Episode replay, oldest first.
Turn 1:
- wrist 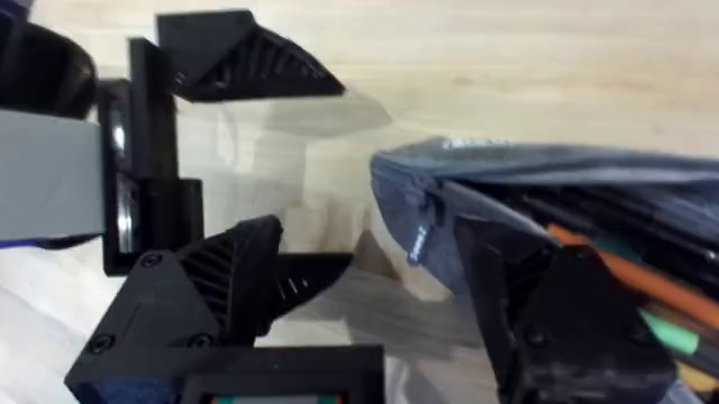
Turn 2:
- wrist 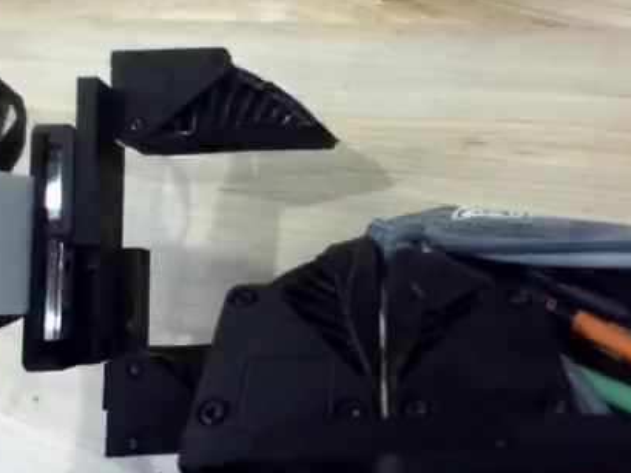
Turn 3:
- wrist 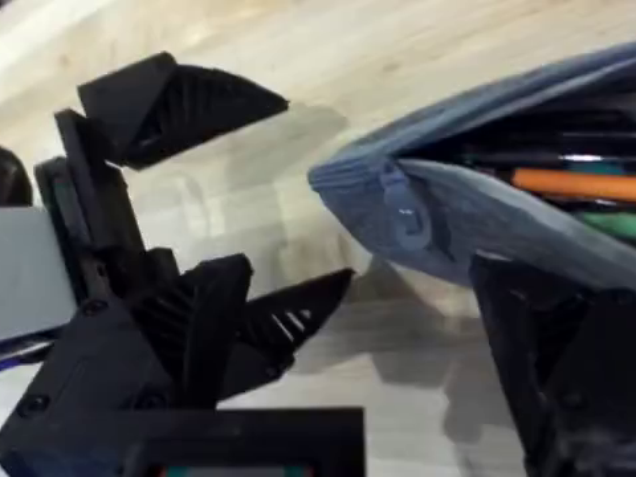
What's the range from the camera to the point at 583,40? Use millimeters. 239 mm.
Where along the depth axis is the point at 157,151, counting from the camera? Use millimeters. 267 mm.
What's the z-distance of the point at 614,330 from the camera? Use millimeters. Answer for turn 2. 230 mm.
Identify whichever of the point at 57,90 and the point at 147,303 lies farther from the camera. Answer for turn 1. The point at 57,90.
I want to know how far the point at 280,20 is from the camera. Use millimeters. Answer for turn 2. 424 mm.
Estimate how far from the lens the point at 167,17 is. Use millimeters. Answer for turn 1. 224 mm.
